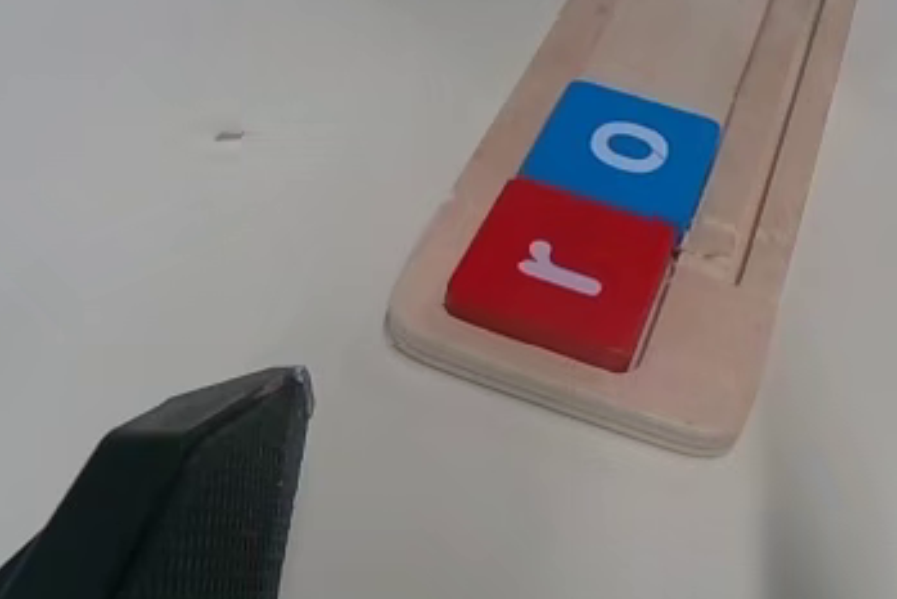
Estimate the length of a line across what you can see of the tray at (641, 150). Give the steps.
Physical size ~ 5.7 cm
Edge pixels: (505, 107), (803, 202)
Size in pixels = sqrt((803 - 505)**2 + (202 - 107)**2) = 313 px
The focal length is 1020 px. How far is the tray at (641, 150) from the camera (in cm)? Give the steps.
Depth = focal length * physical size / size in pixels = 1020 * 5.7 / 313 = 18.6 cm
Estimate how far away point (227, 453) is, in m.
0.08
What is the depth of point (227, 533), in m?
0.08
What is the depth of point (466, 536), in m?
0.14
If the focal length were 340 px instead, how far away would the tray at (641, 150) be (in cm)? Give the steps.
Depth = focal length * physical size / size in pixels = 340 * 5.7 / 313 = 6.2 cm
